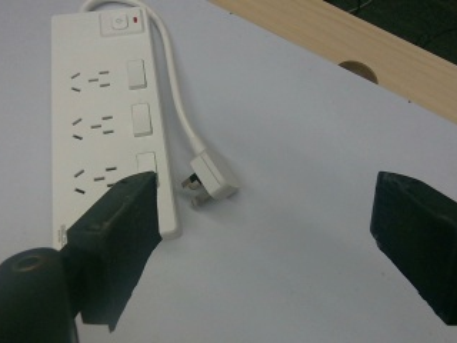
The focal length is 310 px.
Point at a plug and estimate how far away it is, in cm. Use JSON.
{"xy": [213, 176], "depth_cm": 22.4}
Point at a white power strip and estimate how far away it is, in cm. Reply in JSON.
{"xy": [107, 119], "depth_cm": 24.6}
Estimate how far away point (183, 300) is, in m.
0.226
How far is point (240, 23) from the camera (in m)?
0.314
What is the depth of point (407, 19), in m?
1.168
